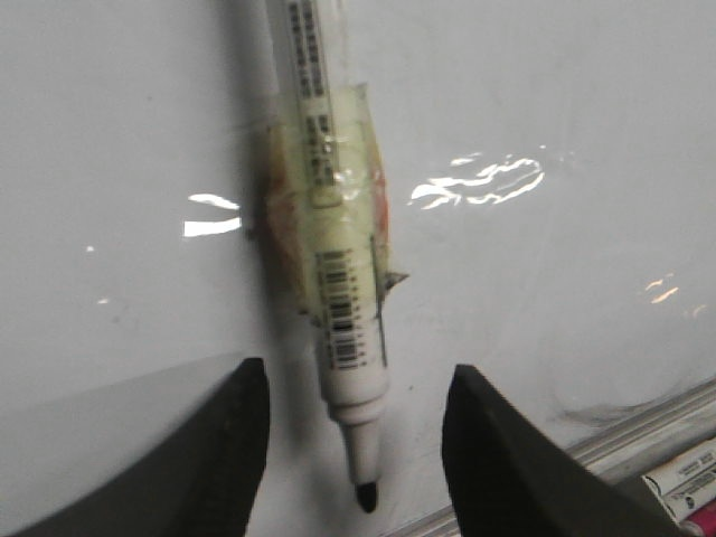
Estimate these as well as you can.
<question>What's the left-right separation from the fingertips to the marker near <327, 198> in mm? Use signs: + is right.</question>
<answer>-6</answer>
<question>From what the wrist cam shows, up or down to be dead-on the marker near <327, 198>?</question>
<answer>up</answer>
